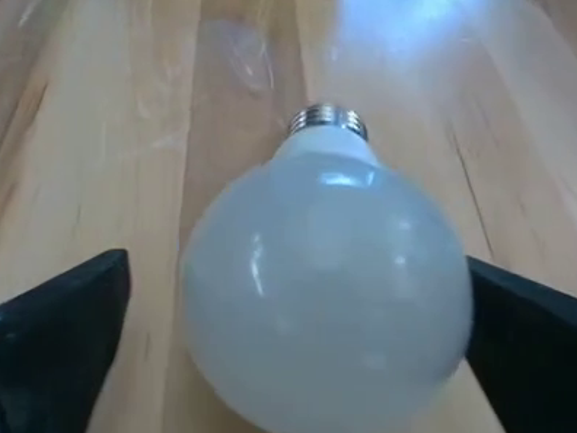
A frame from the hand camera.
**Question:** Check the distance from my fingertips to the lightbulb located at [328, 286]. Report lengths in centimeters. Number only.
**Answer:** 3.5

